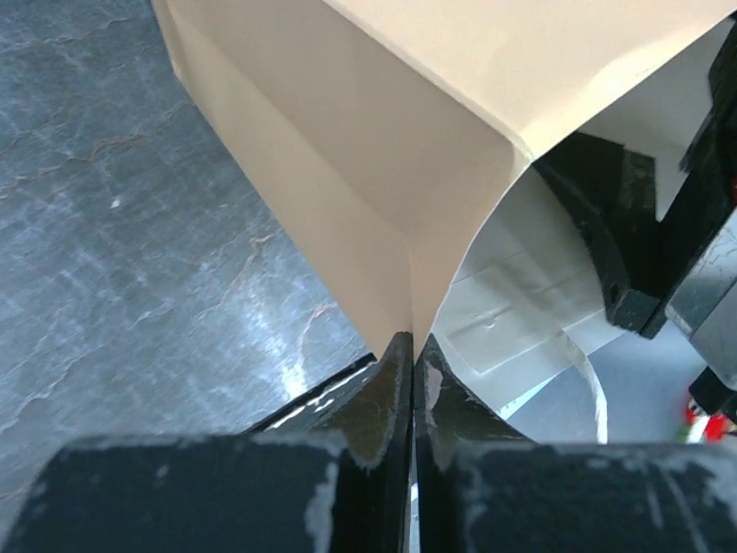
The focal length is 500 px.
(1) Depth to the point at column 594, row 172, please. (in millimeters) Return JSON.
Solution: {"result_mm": 202}
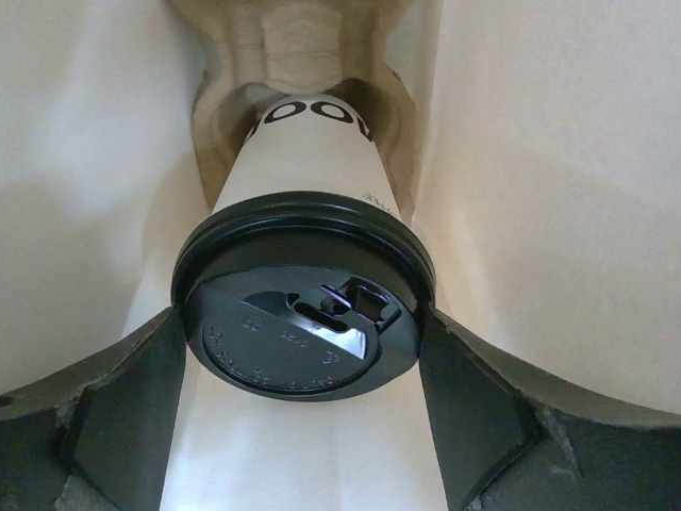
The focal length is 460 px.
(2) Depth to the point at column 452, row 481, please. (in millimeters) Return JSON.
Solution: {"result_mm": 112}
